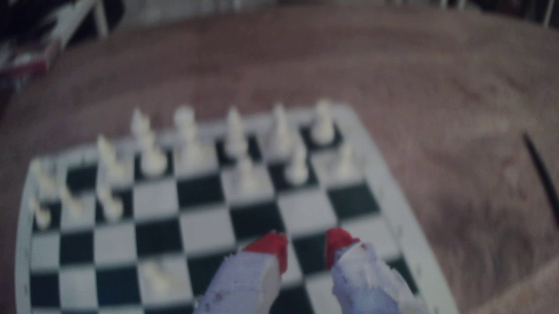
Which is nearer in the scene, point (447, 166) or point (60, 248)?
point (60, 248)

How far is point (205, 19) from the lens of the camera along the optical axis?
477 mm

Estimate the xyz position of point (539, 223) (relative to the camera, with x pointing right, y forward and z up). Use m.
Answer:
(0.239, 0.264, -0.058)

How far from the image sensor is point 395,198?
275mm

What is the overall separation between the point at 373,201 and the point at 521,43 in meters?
0.598

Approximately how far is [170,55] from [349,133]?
0.243 metres

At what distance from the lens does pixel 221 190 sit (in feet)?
0.878

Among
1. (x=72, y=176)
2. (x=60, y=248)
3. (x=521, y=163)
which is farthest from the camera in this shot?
(x=521, y=163)

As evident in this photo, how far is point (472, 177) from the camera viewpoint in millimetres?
299

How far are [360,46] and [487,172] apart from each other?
0.772 feet

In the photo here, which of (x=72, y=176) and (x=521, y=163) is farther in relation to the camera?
(x=521, y=163)

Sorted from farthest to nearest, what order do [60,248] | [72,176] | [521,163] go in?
[521,163]
[72,176]
[60,248]

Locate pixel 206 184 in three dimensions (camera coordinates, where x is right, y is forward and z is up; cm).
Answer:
(-6.7, 27.0, -1.6)

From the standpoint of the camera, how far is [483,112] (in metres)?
0.373

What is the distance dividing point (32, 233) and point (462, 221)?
366 millimetres

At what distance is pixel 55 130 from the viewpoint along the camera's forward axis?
0.305m

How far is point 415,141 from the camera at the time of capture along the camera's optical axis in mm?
325

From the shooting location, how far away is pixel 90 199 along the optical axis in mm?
249

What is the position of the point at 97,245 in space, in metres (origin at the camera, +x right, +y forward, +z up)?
(-0.146, 0.225, -0.061)

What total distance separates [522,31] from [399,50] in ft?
1.625

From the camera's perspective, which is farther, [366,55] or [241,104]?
[366,55]

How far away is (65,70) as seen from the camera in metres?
0.385

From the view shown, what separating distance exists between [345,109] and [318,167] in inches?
3.37
